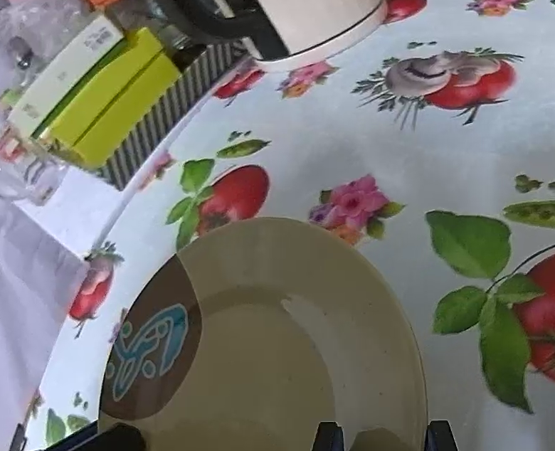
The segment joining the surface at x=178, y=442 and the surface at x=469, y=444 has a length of 0.117 m.
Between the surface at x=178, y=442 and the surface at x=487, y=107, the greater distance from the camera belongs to the surface at x=487, y=107.
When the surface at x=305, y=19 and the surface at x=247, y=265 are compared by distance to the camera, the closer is the surface at x=247, y=265.
